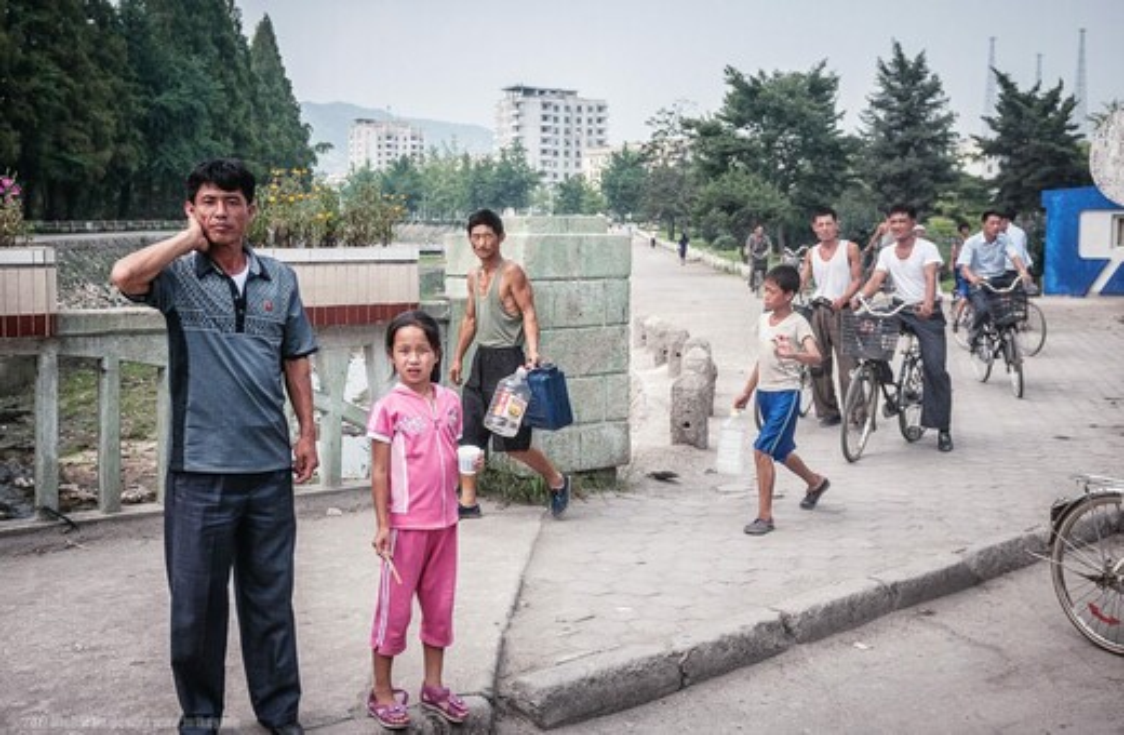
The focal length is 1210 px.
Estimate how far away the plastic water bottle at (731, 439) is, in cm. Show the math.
Edge pixels: (731, 410), (729, 476)
Actual size ≈ 37.0 cm
Size in pixels = sqrt((731 - 729)^2 + (476 - 410)^2) = 66 px
Distance = focal length * actual size / size in pixels = 1210 * 37.0 / 66 = 678.3 cm
